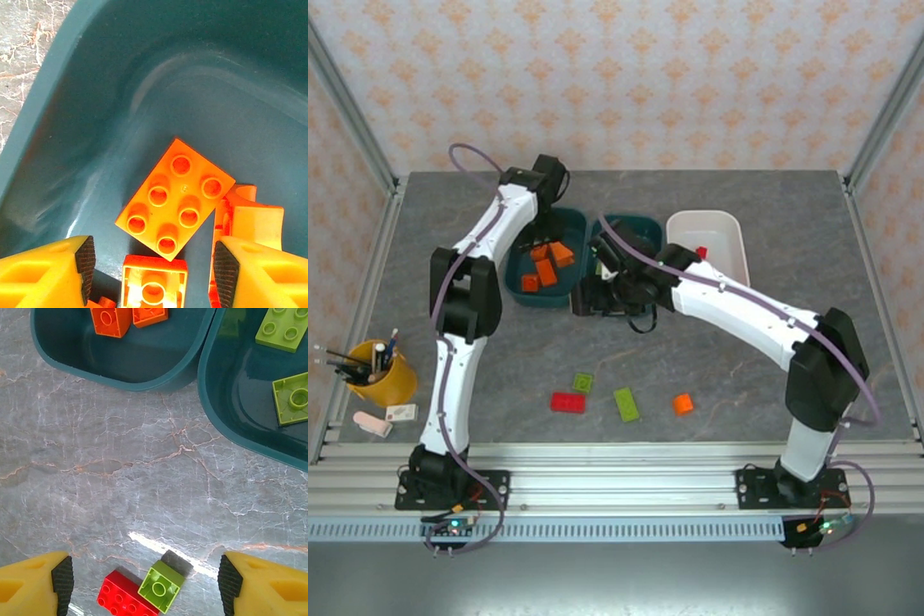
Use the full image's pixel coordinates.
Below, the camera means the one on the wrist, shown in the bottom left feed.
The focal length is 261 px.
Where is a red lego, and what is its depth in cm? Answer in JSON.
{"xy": [125, 604], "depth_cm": 25.7}
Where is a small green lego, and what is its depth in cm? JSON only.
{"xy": [162, 586], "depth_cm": 24.2}
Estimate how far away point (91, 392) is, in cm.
28.4
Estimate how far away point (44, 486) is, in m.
0.321
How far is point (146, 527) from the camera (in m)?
0.264
